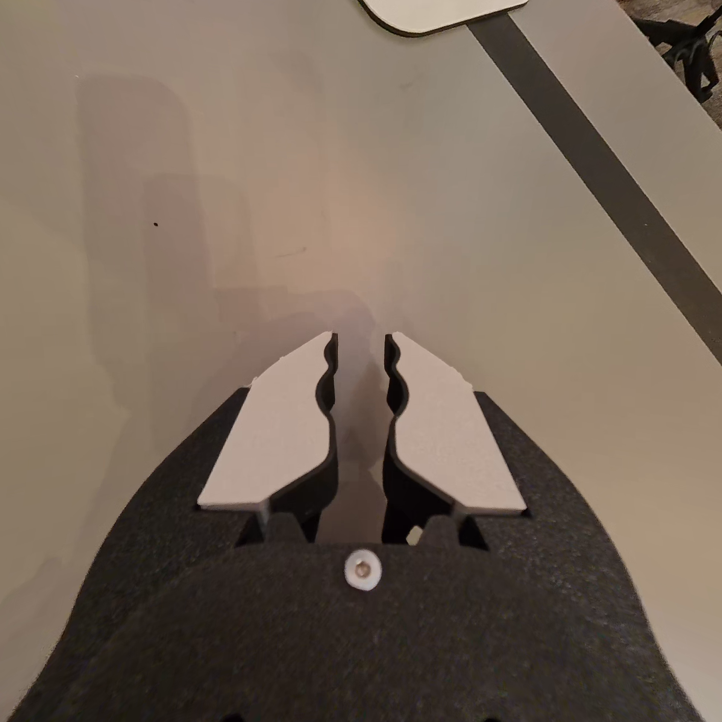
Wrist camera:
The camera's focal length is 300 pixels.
### Compute the depth of the spot at (314, 99) in camera coordinates. (in m) A rough figure will do. Number only.
0.18

### Compute the depth of the spot at (129, 465) in camera coordinates. (in m) A rough figure will do. Number only.
0.12

### Compute the depth of the spot at (310, 125) in camera coordinates. (in m) A rough figure will do. Number only.
0.18

